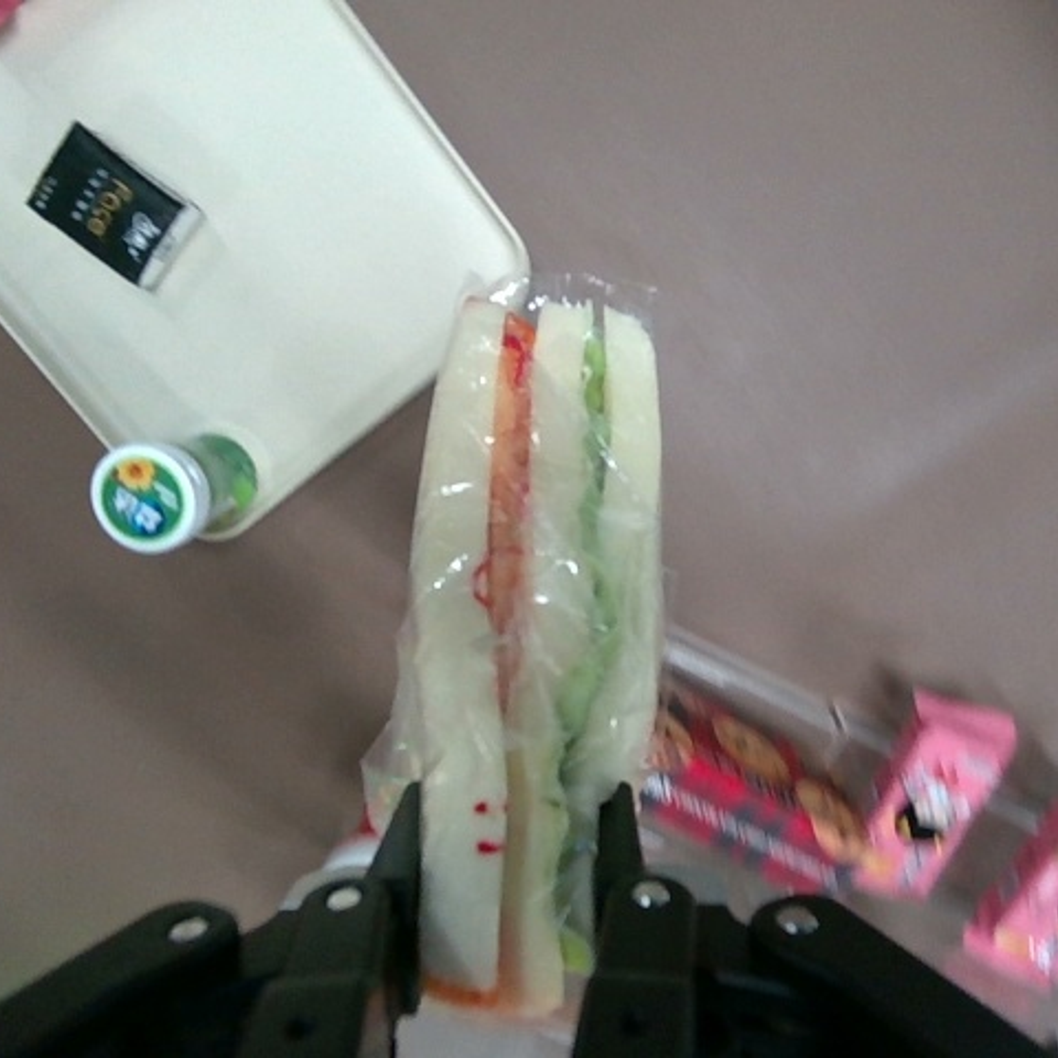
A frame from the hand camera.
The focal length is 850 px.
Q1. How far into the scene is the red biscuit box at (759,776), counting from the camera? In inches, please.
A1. The depth is 17.0 in.

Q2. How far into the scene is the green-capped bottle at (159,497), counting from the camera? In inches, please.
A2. The depth is 16.7 in.

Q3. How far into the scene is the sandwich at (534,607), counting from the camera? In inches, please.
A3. The depth is 6.1 in.

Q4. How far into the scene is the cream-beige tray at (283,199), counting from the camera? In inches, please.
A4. The depth is 18.6 in.

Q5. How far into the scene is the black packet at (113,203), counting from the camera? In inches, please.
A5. The depth is 17.7 in.

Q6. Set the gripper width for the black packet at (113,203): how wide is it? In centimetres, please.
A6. About 4.9 cm.

